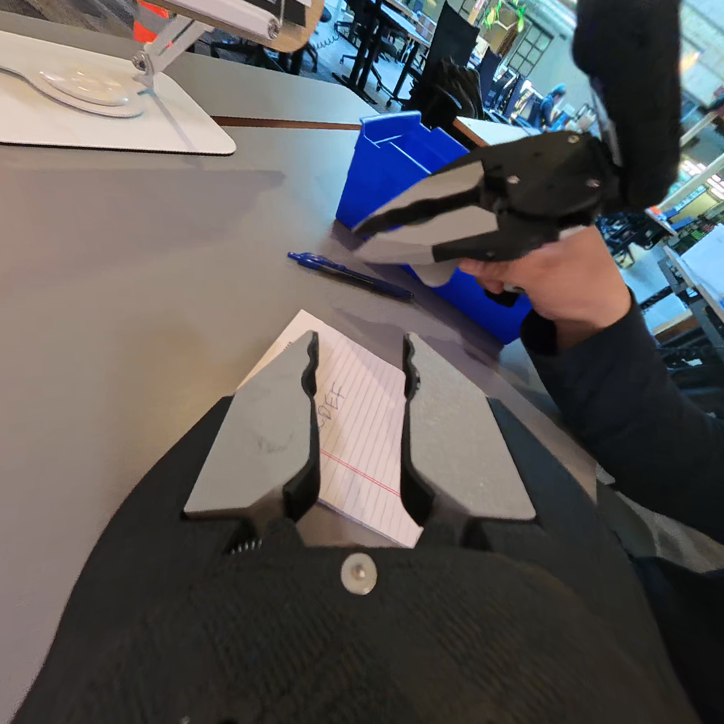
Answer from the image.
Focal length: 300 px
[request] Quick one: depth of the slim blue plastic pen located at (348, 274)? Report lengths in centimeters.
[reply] 30.8 centimeters or so.
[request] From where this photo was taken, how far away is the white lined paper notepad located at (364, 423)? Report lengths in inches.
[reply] The camera is 8.7 inches from the white lined paper notepad located at (364, 423).
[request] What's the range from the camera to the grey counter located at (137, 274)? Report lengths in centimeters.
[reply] 20.9 centimeters from the camera.
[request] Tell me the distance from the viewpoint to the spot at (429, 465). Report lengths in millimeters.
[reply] The spot at (429, 465) sits about 73 millimeters away.
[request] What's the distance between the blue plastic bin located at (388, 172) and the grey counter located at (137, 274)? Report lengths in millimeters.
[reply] 242 millimeters or so.
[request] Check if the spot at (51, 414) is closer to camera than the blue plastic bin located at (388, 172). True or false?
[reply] true
